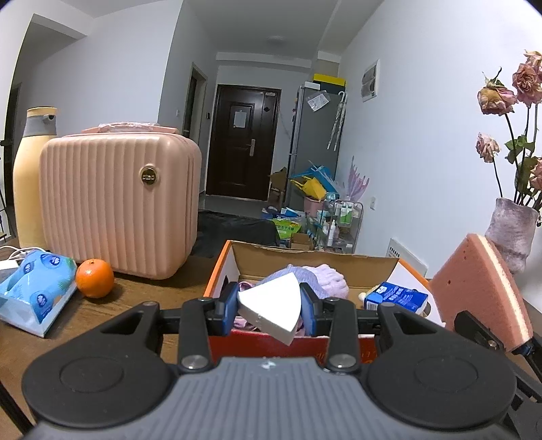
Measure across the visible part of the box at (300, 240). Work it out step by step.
Real size ≈ 20.4 cm
Opposite edges: (290, 240), (313, 242)
Apparent size = sqrt((313 - 290)^2 + (242 - 240)^2) = 23 px
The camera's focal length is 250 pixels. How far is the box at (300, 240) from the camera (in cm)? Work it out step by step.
Depth = focal length * real size / apparent size = 250 * 20.4 / 23 = 221.7 cm
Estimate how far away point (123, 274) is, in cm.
39.3
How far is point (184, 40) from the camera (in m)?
2.30
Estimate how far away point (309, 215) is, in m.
2.69
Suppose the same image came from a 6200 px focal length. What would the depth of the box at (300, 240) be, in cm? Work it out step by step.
Depth = focal length * real size / apparent size = 6200 * 20.4 / 23 = 5499.1 cm
